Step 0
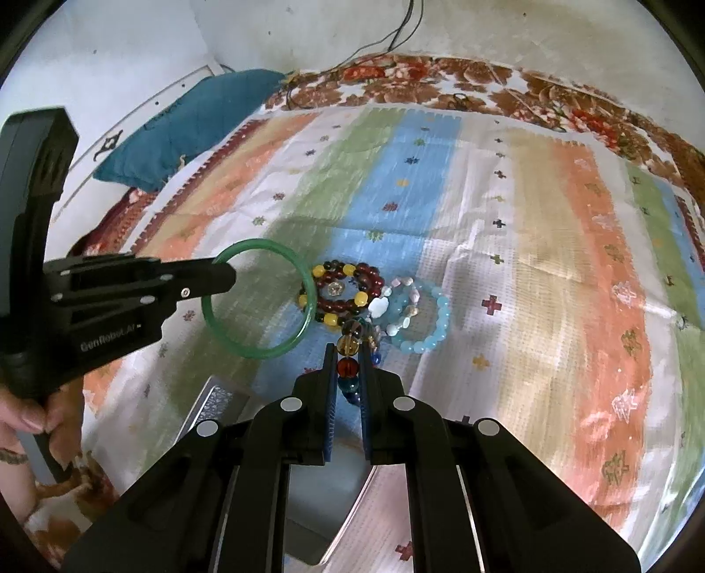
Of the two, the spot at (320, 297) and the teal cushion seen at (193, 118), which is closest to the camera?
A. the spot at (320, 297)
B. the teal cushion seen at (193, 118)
A
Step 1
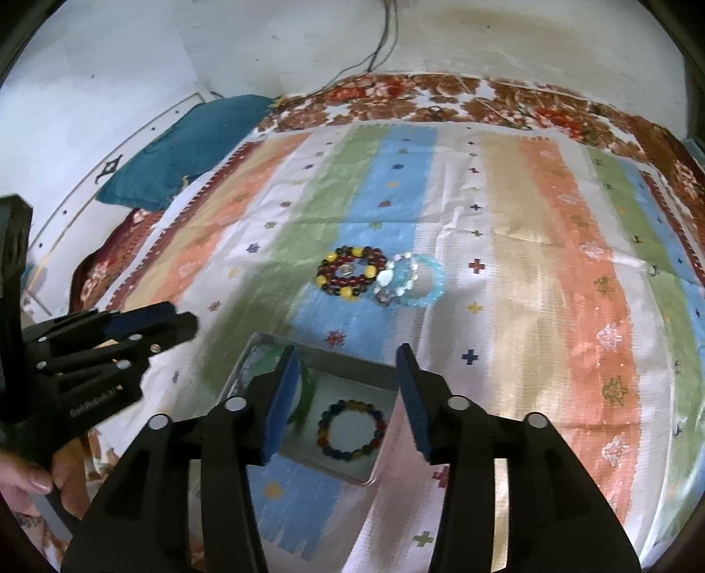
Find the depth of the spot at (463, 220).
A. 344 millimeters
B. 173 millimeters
A
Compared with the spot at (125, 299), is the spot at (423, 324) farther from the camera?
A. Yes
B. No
B
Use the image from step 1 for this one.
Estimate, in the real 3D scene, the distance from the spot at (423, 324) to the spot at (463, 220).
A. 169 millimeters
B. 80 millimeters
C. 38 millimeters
A
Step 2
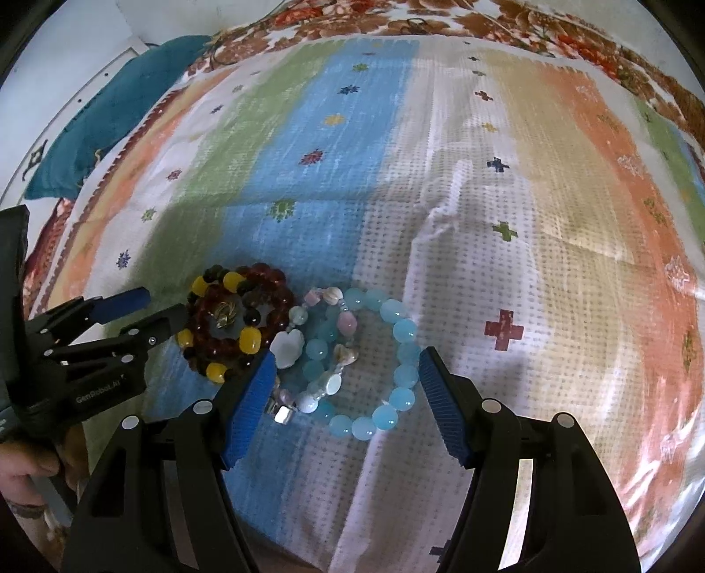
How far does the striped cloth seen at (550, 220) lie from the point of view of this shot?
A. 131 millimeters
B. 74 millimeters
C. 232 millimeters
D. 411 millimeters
A
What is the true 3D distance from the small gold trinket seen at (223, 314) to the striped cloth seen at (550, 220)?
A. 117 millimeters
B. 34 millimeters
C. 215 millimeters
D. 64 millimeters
C
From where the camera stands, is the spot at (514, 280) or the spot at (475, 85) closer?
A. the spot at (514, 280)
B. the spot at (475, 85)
A
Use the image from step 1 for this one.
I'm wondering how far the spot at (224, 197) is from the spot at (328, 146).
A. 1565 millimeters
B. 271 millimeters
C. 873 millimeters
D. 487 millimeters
B
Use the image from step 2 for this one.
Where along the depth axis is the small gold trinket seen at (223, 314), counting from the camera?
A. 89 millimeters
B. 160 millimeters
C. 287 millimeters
B
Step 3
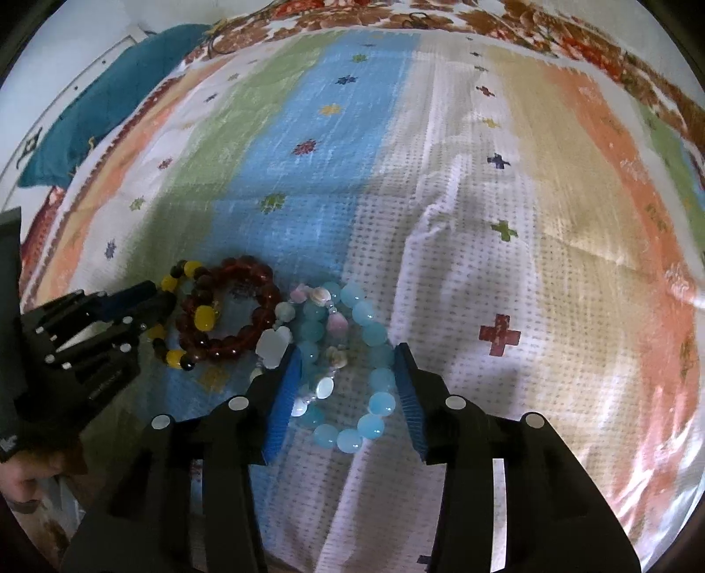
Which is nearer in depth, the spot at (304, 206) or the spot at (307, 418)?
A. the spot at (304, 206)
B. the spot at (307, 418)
B
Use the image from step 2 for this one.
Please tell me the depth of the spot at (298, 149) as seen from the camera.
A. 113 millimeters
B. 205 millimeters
B
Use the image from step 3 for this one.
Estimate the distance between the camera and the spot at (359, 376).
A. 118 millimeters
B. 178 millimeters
A
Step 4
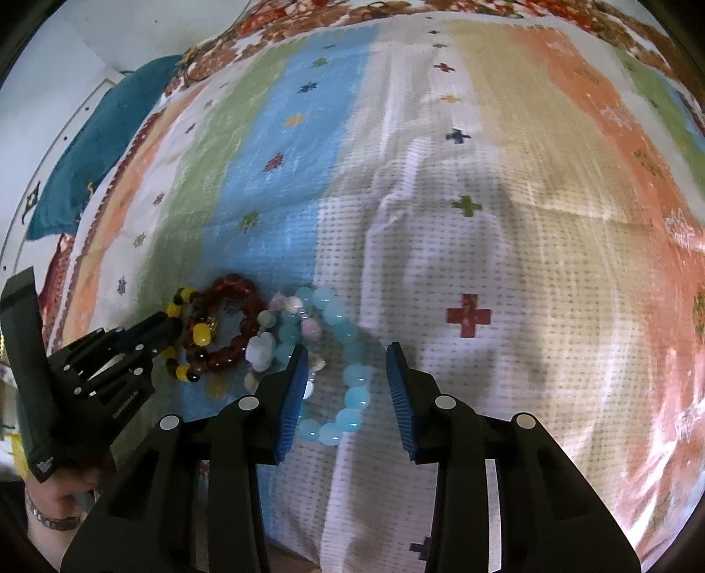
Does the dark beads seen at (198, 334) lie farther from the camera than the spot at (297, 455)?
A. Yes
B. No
A
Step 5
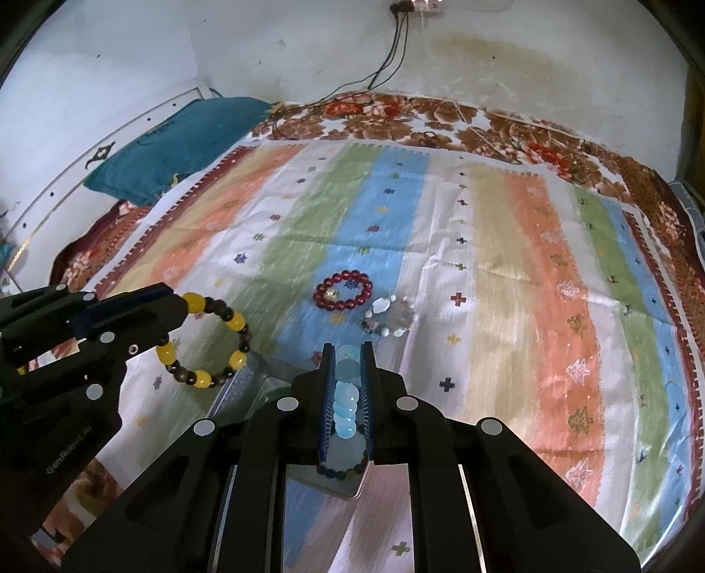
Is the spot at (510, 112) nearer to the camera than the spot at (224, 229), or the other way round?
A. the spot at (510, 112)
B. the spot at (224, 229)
B
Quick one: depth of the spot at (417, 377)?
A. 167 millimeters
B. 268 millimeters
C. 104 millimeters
B
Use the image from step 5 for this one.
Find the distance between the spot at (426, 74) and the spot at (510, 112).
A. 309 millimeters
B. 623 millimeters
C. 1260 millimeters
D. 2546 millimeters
A
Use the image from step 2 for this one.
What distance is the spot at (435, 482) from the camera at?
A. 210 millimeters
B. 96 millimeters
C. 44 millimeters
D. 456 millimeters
B
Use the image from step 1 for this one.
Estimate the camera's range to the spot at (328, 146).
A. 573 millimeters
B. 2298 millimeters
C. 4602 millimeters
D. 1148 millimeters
A
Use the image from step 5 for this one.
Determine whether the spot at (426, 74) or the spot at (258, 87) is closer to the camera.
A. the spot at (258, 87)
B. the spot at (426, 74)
B
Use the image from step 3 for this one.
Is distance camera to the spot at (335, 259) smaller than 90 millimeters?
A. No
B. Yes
A
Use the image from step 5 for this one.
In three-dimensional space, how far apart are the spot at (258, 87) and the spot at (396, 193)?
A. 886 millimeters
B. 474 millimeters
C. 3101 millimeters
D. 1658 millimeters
A
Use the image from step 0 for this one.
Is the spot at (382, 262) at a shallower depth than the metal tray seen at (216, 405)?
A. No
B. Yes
A
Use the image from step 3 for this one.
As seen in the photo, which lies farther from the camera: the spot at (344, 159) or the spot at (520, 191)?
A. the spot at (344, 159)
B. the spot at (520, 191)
A
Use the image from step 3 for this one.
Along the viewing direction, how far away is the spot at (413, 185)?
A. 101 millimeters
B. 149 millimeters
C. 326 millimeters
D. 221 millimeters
B
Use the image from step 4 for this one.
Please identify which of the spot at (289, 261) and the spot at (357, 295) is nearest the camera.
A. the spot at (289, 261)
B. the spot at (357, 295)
B
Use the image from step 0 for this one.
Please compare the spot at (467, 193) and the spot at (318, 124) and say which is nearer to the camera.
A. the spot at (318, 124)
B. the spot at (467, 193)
B
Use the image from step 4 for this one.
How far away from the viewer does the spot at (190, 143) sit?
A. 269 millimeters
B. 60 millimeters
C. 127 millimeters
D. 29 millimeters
A
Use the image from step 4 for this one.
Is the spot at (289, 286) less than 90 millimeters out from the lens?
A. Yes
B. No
B
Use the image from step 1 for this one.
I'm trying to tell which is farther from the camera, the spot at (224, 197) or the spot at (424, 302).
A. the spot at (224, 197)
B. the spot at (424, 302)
A
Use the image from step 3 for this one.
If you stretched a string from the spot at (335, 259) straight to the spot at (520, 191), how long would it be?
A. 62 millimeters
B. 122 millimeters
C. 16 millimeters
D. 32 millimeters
B
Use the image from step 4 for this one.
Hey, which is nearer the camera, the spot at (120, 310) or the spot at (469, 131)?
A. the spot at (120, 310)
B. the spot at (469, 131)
B
